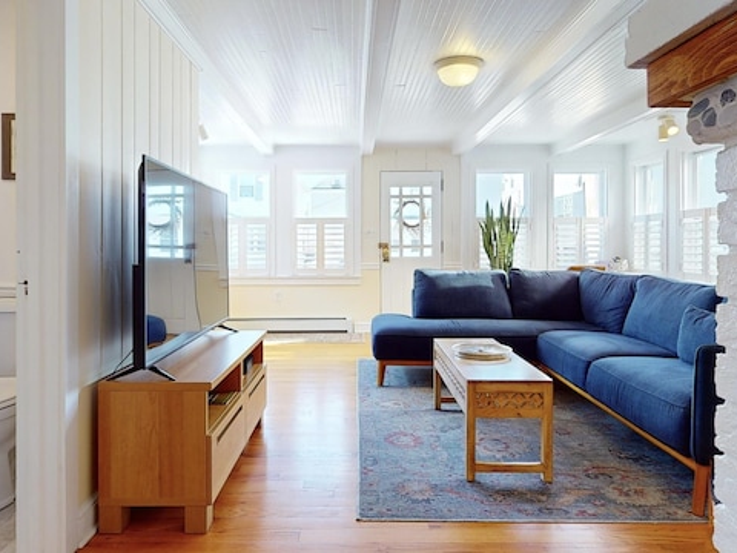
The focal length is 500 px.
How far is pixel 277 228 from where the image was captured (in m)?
6.12

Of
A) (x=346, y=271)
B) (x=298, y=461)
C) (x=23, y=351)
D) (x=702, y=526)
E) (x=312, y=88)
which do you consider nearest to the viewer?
(x=23, y=351)

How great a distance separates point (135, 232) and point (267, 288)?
12.8 ft

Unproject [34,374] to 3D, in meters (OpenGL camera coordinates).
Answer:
(-1.10, -0.32, -1.56)

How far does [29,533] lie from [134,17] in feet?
6.95

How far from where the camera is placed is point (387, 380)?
13.0ft

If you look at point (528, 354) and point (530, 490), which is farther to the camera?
point (528, 354)

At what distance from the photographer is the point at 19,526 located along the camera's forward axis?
1.56 meters

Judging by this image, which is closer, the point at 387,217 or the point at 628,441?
the point at 628,441

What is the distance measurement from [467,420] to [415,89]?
2828 millimetres

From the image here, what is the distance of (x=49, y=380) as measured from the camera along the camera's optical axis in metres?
1.58

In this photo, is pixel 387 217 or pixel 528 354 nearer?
pixel 528 354

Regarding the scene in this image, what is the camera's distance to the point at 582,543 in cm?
184

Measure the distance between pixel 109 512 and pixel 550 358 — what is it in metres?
2.87

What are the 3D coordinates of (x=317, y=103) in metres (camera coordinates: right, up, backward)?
(-0.45, 1.48, -4.27)

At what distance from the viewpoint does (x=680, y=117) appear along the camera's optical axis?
4831mm

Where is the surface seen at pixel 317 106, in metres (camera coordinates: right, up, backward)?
(-0.46, 1.49, -4.37)

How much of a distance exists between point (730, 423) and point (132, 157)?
2.26 m

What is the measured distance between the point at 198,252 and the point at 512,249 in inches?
179

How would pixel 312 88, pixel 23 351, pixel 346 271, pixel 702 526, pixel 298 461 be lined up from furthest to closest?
pixel 346 271 → pixel 312 88 → pixel 298 461 → pixel 702 526 → pixel 23 351

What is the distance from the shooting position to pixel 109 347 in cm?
197

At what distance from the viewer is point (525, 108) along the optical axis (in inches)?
180

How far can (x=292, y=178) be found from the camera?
20.1 ft
